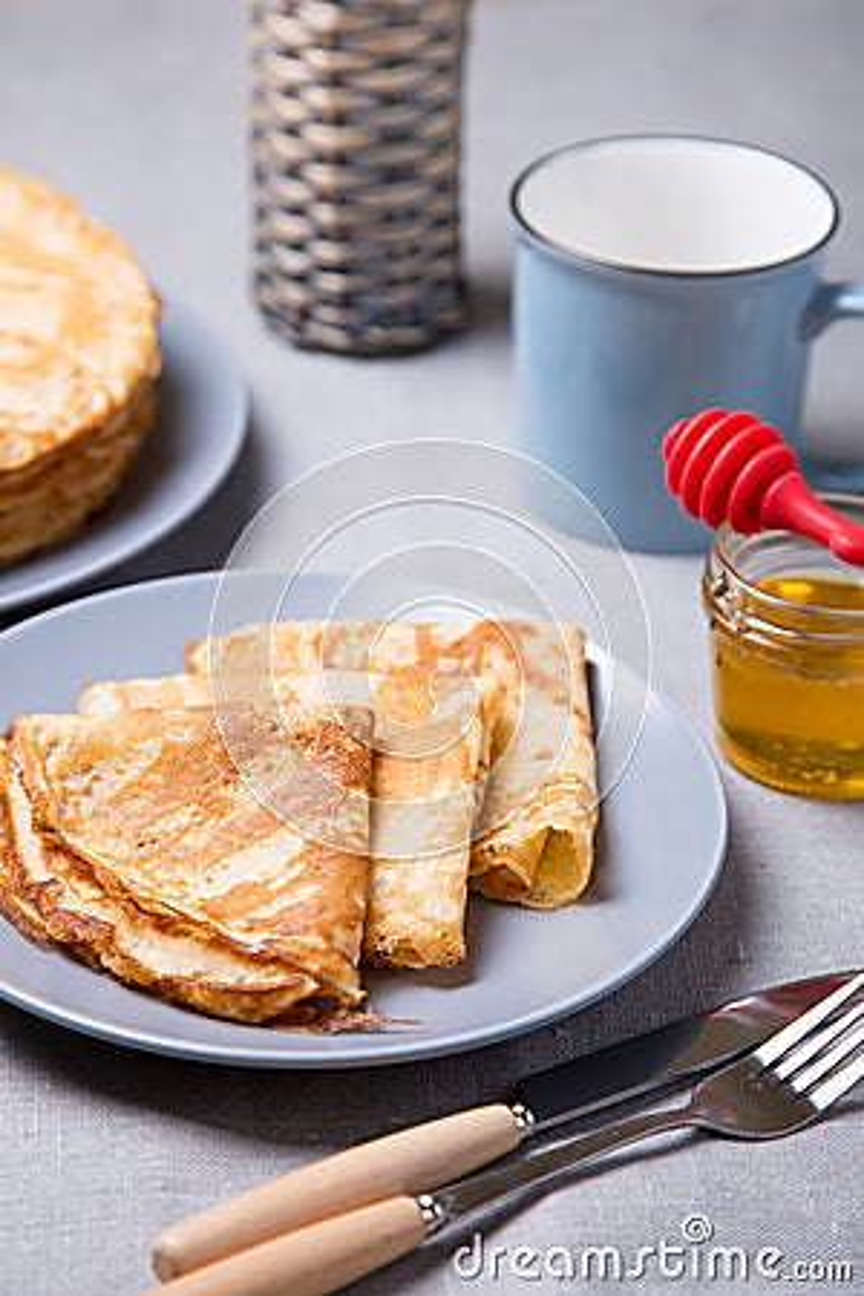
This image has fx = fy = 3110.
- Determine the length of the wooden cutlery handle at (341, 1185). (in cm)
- Approximately 9.5cm.
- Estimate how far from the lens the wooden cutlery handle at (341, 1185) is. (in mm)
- 760mm, roughly.
